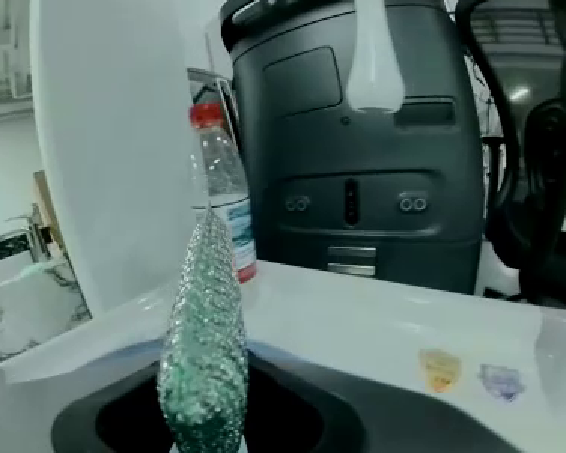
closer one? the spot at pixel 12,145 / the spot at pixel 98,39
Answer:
The spot at pixel 98,39.
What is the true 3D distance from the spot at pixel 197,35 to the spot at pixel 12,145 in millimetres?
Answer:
~2598 millimetres.
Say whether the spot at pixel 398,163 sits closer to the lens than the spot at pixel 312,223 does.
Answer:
Yes.
